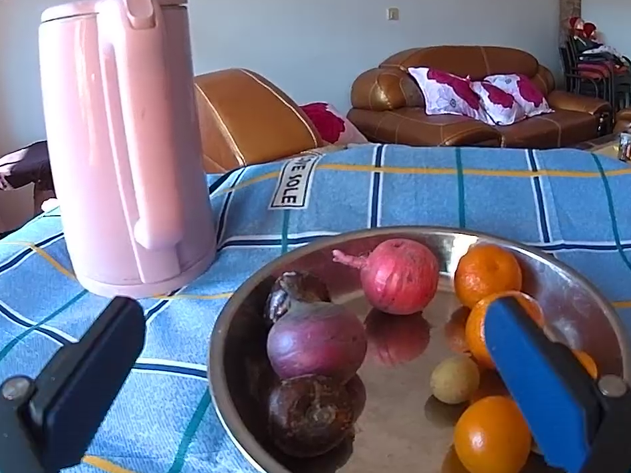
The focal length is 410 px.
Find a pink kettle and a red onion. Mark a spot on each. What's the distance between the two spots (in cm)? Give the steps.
Pink kettle: pixel (163, 238), depth ~ 23.8 cm
Red onion: pixel (400, 270), depth ~ 24.8 cm
Difference across the image ~ 14.8 cm
Depth difference = 24.8 - 23.8 = 1.0 cm
Total distance = sqrt(difference across the image**2 + depth difference**2) = sqrt(14.8**2 + 1.0**2) = 14.8 cm
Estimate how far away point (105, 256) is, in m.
0.28
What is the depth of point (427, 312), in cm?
26.3
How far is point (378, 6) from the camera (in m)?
2.68
